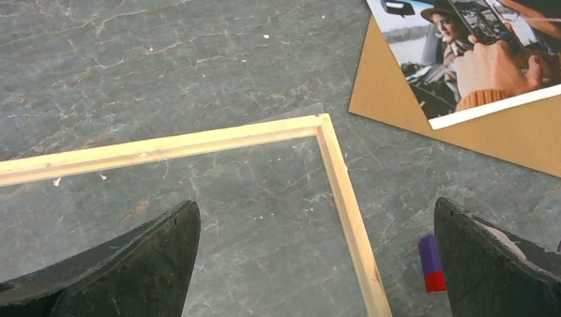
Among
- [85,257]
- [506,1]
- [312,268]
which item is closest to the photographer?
[85,257]

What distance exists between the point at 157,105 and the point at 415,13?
16.56 inches

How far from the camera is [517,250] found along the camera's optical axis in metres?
0.090

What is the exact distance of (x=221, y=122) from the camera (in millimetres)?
525

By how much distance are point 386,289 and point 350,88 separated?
27.3 centimetres

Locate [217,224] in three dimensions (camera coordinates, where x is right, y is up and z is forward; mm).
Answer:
(-71, -75, 472)

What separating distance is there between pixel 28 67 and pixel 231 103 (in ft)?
0.817

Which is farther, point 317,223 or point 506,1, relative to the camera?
point 506,1

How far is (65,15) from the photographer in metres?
0.566

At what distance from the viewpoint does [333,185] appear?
0.502 meters

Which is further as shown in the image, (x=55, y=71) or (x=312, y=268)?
(x=55, y=71)

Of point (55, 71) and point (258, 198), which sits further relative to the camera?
point (55, 71)

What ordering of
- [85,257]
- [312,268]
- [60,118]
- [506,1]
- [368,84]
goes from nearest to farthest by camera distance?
[85,257]
[312,268]
[60,118]
[368,84]
[506,1]

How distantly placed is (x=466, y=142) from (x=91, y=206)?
18.92 inches

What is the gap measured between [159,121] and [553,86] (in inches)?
23.32

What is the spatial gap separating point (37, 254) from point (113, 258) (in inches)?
16.21

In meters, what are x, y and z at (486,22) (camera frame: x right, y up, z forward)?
(0.344, 0.228, 0.645)

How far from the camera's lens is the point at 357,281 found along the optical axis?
1.505 feet

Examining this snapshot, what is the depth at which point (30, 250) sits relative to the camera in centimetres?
44.3

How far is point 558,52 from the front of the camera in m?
0.637

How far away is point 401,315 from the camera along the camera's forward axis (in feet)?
1.469

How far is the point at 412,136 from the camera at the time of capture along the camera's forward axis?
54.4 cm

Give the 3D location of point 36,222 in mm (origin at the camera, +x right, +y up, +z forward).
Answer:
(-257, -68, 454)
